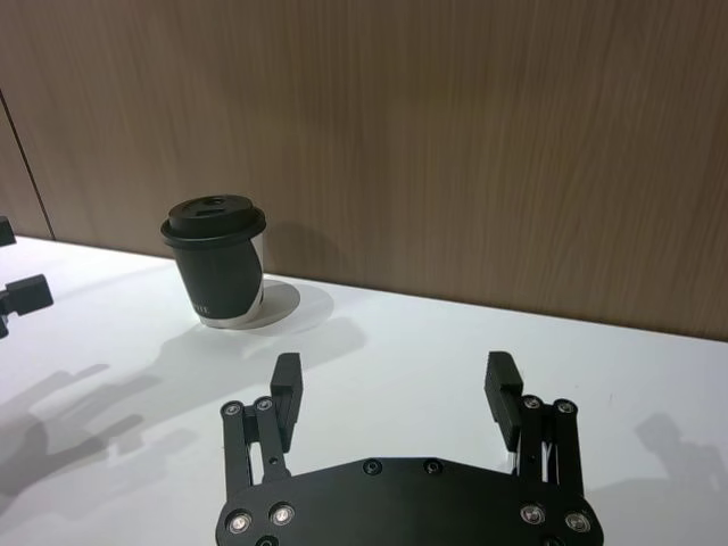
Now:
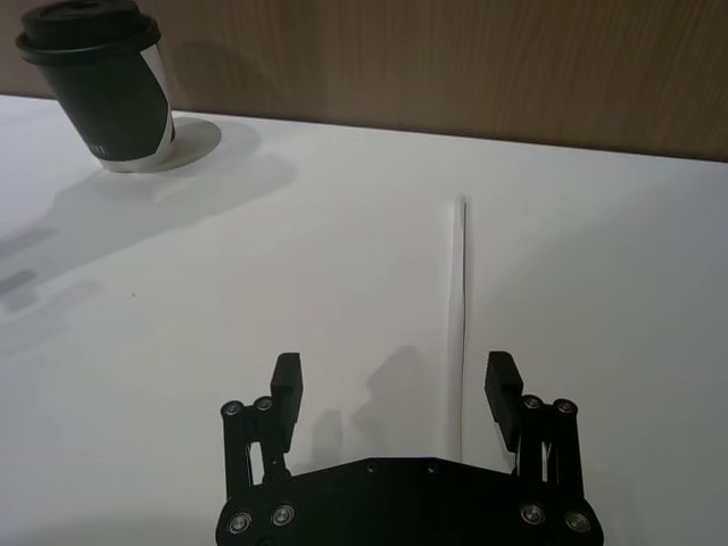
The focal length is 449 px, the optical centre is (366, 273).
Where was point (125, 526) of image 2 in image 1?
out of view
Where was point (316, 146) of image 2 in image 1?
[382, 312]
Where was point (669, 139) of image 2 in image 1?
[709, 324]
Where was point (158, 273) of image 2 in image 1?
hidden
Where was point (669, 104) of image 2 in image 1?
[703, 294]
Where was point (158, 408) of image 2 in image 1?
out of view
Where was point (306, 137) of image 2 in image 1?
[373, 303]
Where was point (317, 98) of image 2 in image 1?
[385, 271]
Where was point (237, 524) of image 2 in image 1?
on the gripper
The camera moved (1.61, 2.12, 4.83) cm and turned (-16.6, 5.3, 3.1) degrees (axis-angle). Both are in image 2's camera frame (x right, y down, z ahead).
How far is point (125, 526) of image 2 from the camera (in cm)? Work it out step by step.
Same point in image 1: out of view, so can't triangulate
Depth: about 17.8 cm
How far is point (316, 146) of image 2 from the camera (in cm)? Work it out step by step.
Same point in image 1: (382, 312)
Lens distortion: small
Without the rotation = (382, 312) rotated by (16.6, -5.3, -3.1) degrees = (339, 181)
Shift in y = 181 - 146 = 35 px
Pixels from centre = 181 - 273 = -92 px
Depth = (focal length * move down - pixels from centre * move ahead) / shift = (449 * 2.12 - (-92) * 4.83) / 35 = (951.88 - (-444.36)) / 35 = 1396.24 / 35 = 39.9 cm
